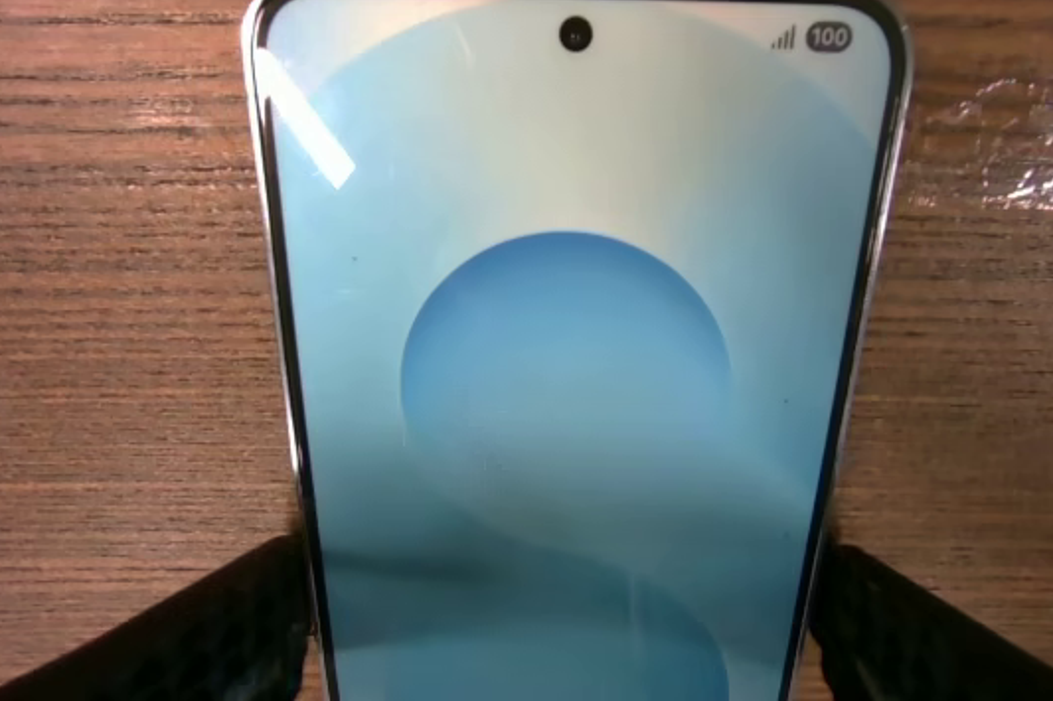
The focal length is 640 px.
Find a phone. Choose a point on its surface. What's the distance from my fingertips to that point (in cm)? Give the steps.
Where the fingertips would meet: pixel (565, 574), depth ≈ 9.5 cm
Phone: pixel (577, 168), depth ≈ 7.2 cm
Ahead = object depth - fingertip depth = 7.2 - 9.5 = -2.3 cm
Right of the fingertips ≈ 0.2 cm
Down from the fingertips ≈ -5.4 cm
Straight-line distance = sqrt(ahead^2 + right^2 + down^2) = sqrt((-2.3)^2 + 0.2^2 + (-5.4)^2) = 5.9 cm
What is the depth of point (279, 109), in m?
0.07
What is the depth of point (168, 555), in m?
0.10
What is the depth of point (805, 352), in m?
0.08
